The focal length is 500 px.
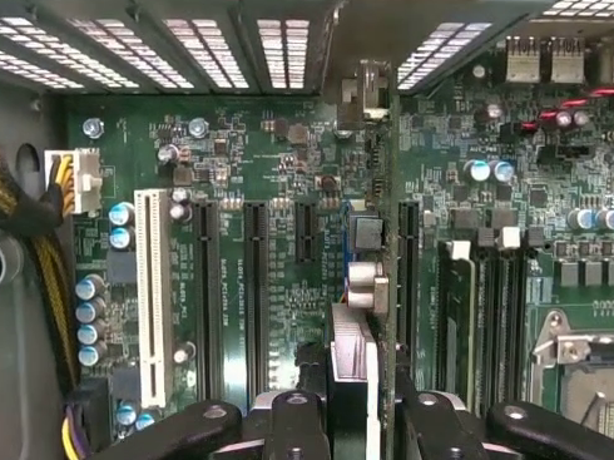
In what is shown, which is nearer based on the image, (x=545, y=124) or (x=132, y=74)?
(x=132, y=74)

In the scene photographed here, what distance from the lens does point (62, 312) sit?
0.19 m

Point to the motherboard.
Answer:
(286, 251)

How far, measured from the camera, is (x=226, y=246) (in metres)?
0.20

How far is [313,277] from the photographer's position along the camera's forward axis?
206 millimetres

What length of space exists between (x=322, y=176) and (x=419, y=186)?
40mm

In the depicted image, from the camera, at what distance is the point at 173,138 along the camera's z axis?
20.0 cm

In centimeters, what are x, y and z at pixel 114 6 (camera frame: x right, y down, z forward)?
(-3.8, -4.4, 9.7)

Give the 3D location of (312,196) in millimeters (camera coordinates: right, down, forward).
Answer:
(2, -14, 203)

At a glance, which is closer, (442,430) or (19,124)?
(442,430)

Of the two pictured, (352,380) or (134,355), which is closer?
(352,380)

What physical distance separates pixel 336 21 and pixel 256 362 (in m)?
0.15

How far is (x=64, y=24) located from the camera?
0.11m

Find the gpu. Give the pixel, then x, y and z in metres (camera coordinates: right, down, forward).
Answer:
(351,381), at (0.010, 0.035, 0.114)

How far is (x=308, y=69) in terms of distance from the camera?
0.15m

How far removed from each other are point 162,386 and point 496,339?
138 mm

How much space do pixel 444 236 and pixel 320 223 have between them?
0.172 ft

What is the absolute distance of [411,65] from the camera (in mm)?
148

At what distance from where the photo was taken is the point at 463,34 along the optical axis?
4.53 inches
